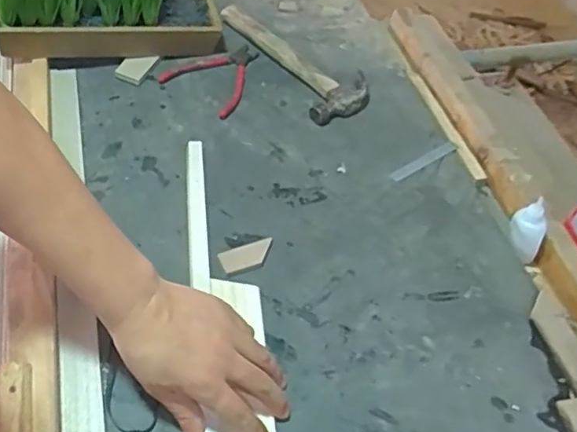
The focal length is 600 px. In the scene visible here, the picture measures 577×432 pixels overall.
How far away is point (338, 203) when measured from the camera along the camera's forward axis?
0.718m

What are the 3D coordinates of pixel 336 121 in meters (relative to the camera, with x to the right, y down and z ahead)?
(0.057, -0.123, 0.793)

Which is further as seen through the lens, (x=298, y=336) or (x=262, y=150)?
(x=262, y=150)

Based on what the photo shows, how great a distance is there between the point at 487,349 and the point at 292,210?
9.31 inches

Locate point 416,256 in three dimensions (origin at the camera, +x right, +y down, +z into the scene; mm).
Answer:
(131, 42, 688)

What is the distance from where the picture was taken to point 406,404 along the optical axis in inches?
22.86

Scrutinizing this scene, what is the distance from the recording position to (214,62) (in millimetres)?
827

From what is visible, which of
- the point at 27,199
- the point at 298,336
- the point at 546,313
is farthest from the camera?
the point at 546,313

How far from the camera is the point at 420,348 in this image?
622 millimetres

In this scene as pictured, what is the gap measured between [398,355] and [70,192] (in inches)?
14.07

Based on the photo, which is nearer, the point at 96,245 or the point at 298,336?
the point at 96,245

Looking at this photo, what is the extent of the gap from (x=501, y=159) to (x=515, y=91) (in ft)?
1.279

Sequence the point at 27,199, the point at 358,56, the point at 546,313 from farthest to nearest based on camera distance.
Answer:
the point at 358,56 → the point at 546,313 → the point at 27,199

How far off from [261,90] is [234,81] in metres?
0.041

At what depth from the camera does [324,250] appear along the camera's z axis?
2.206 feet

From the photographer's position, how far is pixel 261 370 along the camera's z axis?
0.516 metres

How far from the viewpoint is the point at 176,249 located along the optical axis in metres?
0.653

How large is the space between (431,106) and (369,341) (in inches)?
14.68

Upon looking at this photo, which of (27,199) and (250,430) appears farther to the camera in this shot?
(250,430)

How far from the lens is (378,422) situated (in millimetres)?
568

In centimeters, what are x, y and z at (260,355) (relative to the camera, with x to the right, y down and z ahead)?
(-2.6, 11.9, 52.5)

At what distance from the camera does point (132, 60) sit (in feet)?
2.628

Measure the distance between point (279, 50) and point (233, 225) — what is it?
30.7 cm
